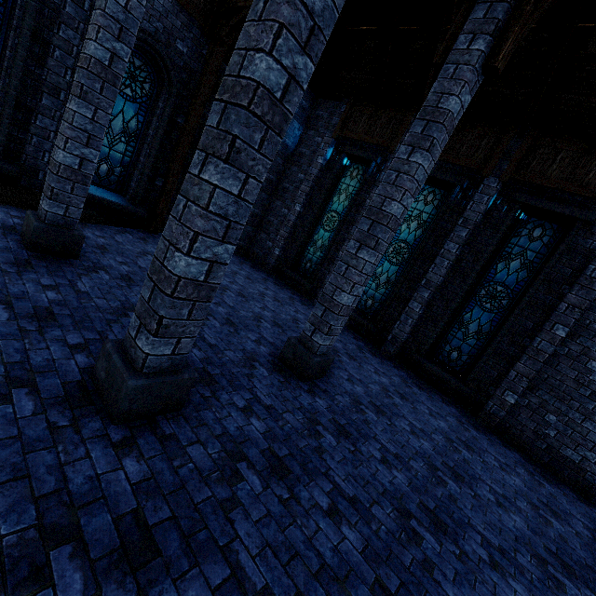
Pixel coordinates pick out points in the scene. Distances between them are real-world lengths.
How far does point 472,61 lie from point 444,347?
6867mm

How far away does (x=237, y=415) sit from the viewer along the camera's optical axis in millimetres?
3672

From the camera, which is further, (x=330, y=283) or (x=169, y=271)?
(x=330, y=283)

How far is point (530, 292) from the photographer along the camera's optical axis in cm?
743

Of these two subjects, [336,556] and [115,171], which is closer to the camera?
[336,556]

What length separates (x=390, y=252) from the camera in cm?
998

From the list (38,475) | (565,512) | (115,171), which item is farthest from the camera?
(115,171)

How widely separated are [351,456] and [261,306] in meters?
4.75

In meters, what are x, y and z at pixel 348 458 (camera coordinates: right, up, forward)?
(0.67, -2.11, 3.92)

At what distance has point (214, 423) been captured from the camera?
338cm

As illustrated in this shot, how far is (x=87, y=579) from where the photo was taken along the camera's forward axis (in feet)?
5.79

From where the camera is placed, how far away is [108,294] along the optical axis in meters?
4.86

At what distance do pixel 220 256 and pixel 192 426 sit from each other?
1.86 metres

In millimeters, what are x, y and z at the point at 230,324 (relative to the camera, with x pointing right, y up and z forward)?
(-1366, -537, 6031)

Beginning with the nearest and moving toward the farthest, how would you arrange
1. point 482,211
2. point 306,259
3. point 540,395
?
point 540,395, point 482,211, point 306,259

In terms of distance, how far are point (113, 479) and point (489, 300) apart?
904 cm

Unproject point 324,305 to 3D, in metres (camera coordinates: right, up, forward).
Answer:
(0.46, -0.14, 5.18)

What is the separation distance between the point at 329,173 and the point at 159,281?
1025 cm

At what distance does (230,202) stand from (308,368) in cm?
339

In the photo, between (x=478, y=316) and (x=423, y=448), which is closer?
(x=423, y=448)

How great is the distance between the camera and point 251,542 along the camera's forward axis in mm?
2393

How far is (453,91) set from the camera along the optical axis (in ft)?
14.1

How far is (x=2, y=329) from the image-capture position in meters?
3.18
